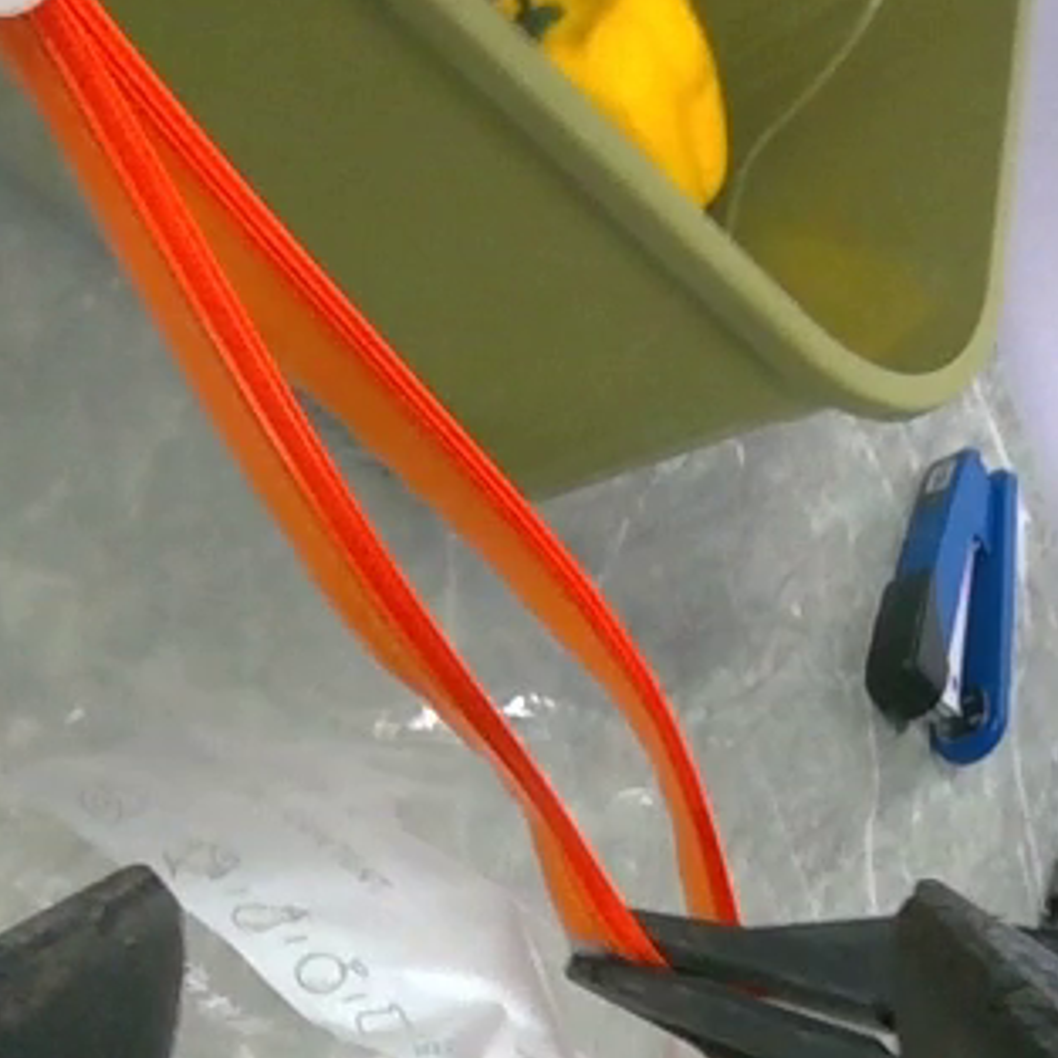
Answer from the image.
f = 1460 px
**Question:** how long the blue stapler is, in centimetres?
**Answer:** approx. 13.9 centimeters

**Question:** How far does the blue stapler lie from the point of view of this shot, in centimetres?
**Answer:** approx. 63.1 centimeters

